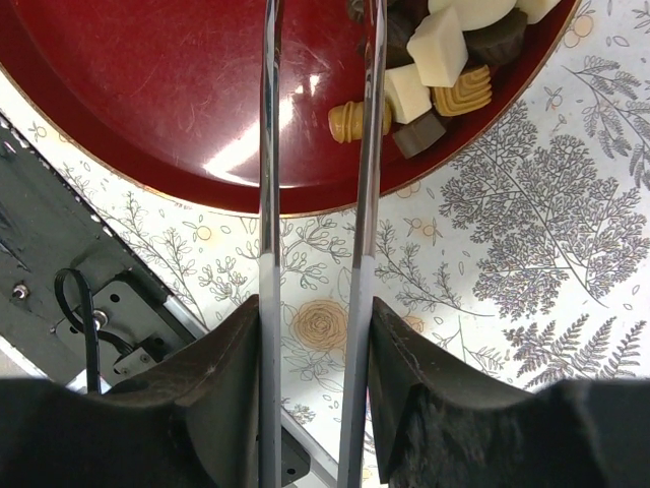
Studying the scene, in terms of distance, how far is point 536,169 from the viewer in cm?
25.1

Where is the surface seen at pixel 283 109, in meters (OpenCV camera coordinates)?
(-0.022, -0.073, 0.239)

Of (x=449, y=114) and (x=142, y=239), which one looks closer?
(x=449, y=114)

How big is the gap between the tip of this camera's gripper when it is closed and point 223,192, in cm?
11.9

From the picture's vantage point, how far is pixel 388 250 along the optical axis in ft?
0.889

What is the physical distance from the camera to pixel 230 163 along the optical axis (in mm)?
250

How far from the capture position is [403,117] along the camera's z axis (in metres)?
0.218

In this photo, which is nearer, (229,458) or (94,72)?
(229,458)

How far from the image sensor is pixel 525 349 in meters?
0.294

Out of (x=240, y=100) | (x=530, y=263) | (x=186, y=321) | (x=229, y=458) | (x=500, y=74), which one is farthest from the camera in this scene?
(x=186, y=321)

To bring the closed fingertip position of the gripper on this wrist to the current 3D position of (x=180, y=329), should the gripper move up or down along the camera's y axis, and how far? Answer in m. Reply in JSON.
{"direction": "down", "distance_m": 0.037}

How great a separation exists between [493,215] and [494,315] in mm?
69

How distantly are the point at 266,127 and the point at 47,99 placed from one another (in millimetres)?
162

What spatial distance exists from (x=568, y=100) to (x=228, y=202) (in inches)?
7.55

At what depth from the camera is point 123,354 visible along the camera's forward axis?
0.295 metres

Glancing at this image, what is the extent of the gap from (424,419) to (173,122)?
0.739 feet

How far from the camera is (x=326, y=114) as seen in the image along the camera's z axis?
9.45 inches

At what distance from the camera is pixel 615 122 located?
0.241m

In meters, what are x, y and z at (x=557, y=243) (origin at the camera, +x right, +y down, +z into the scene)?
(0.140, 0.000, 0.267)

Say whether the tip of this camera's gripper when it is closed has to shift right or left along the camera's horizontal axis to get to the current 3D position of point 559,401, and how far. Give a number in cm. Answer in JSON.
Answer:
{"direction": "right", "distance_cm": 2.1}

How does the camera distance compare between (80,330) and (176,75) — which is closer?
(176,75)

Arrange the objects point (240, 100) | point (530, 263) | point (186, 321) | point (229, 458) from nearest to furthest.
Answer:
point (229, 458) < point (240, 100) < point (530, 263) < point (186, 321)

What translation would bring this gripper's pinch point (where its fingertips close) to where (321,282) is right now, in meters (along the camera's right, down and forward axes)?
(0.001, 0.004, 0.130)

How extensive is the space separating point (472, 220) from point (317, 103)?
11.4 cm

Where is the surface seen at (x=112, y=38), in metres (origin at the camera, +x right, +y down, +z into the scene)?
(-0.112, -0.108, 0.228)

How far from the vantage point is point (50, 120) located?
221 millimetres

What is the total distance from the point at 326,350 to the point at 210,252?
0.101 meters
